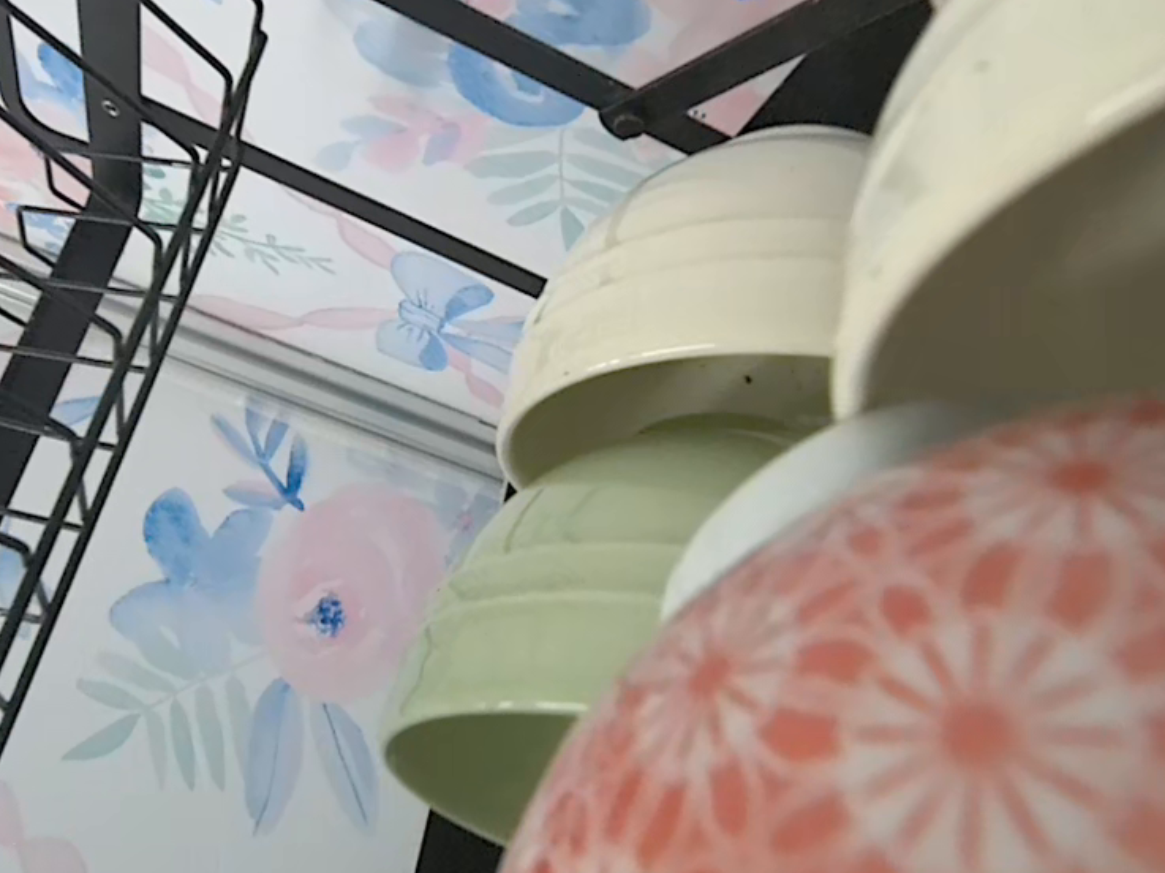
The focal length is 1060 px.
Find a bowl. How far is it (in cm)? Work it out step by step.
Location: (686, 312)
Edge pixels: (657, 173), (706, 411)
Apparent size = sqrt((706 - 657)^2 + (411 - 173)^2) = 243 px
Real size: about 4.2 cm
Distance = focal length * real size / apparent size = 1060 * 4.2 / 243 = 18.3 cm
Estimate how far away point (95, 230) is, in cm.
34.8
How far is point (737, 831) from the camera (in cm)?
6.3
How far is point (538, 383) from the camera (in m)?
0.191
